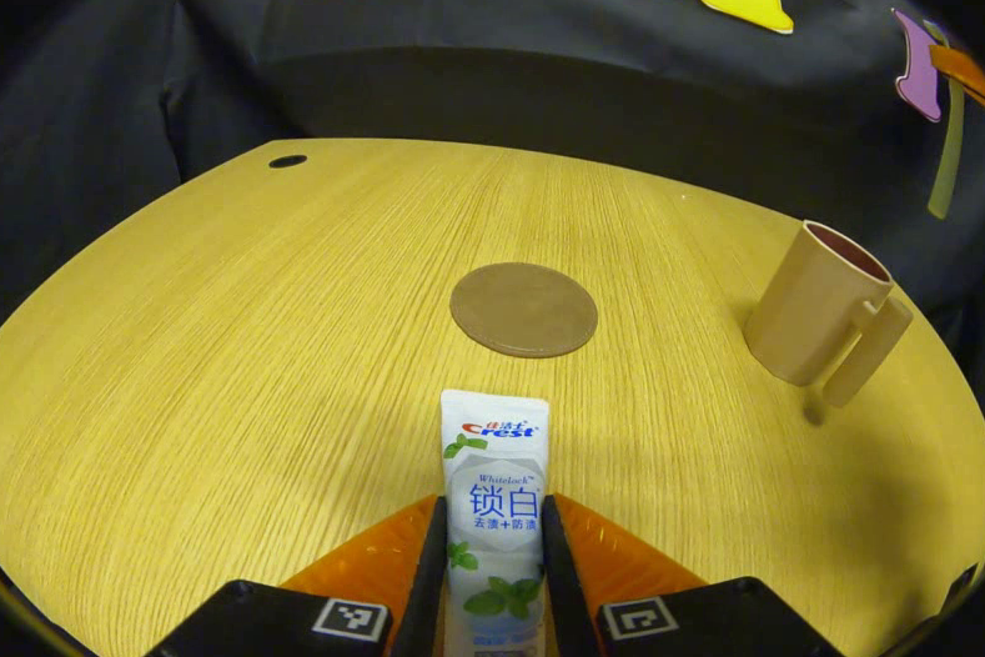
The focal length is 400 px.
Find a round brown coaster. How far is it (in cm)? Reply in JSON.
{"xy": [523, 310], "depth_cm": 27.6}
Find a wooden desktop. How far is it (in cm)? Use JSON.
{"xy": [204, 360], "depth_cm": 21.0}
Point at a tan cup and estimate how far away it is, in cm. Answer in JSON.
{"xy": [820, 304], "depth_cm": 21.4}
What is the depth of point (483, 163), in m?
0.501
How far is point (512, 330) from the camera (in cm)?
26.0
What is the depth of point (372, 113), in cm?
52.8
